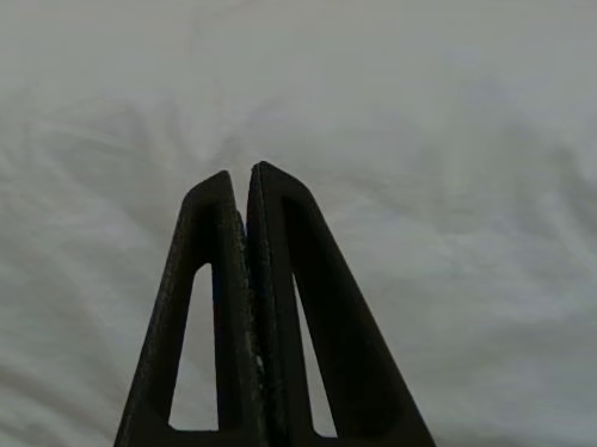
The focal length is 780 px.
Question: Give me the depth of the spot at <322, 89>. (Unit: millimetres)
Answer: About 486mm.

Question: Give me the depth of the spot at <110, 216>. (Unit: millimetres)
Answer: About 469mm.

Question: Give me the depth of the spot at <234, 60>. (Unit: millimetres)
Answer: About 494mm.

